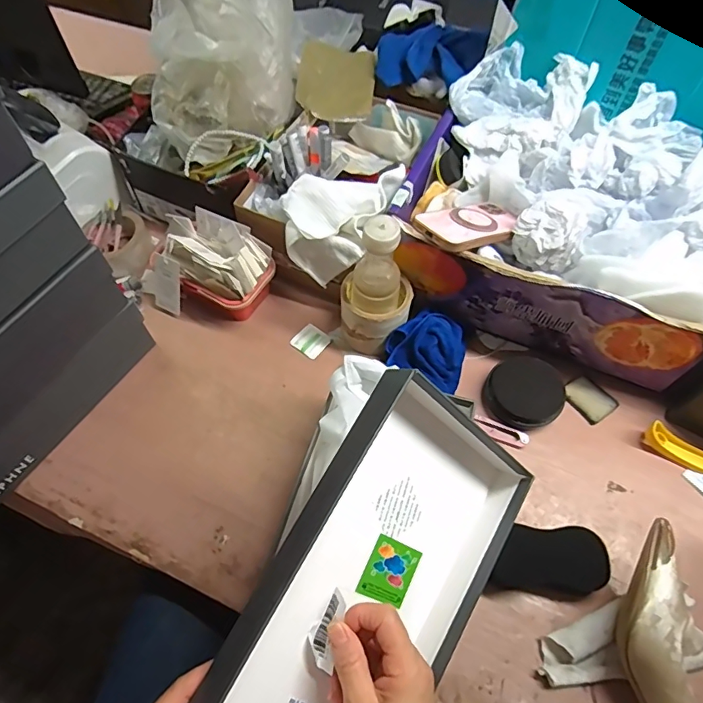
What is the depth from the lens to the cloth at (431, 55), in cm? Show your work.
Edges: (376, 52), (485, 52)
Actual span parallel to the image plane ≈ 16.3 cm
Span in pixels = 485 − 376 = 109 px
Focal length ≈ 470 px
Distance = focal length × actual span ÷ span in pixels = 470 × 16.3 ÷ 109 = 70.3 cm
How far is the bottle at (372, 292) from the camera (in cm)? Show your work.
Edges: (376, 215), (376, 355)
Actual span parallel to the image plane ≈ 17.0 cm
Span in pixels = 355 − 215 = 140 px
Distance = focal length × actual span ÷ span in pixels = 470 × 17.0 ÷ 140 = 57.1 cm
